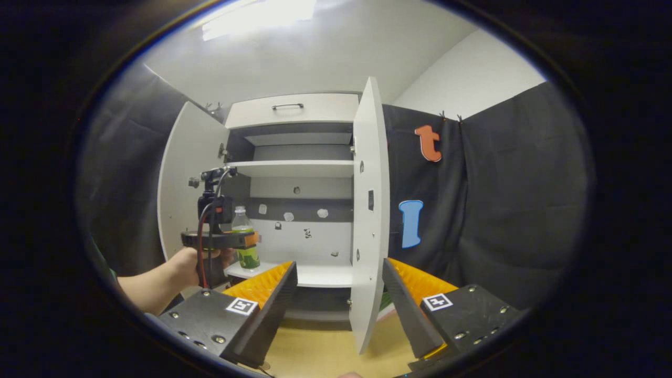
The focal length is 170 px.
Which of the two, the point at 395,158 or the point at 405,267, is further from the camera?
the point at 395,158

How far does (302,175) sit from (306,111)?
12.30 inches

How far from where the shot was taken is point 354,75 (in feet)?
5.327

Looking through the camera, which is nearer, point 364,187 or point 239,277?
point 364,187

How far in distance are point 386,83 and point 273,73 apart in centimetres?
149.6

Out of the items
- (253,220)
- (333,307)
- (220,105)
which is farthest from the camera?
(220,105)

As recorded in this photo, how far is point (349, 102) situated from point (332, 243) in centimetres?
71.2

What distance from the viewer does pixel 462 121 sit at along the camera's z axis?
0.912 meters

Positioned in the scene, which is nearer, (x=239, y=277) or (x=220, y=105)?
(x=239, y=277)

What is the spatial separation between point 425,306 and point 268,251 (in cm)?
83.4

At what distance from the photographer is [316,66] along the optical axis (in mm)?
1408

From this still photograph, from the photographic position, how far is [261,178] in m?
0.766

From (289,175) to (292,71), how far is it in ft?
5.687

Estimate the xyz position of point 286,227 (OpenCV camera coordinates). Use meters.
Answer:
(-0.243, 0.190, 0.774)

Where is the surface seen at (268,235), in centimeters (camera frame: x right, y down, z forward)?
(-33.8, 23.7, 75.7)

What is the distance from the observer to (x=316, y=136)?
0.679 m

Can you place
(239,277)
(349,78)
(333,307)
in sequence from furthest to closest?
(349,78), (333,307), (239,277)

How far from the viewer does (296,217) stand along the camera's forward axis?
783 millimetres

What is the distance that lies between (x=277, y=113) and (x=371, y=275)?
62.2cm

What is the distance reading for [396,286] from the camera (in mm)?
103

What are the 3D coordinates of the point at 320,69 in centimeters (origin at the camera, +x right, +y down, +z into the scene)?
(-19.4, -165.5, 145.5)

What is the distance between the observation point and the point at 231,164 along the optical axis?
0.521 metres

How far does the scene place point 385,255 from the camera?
0.805 feet
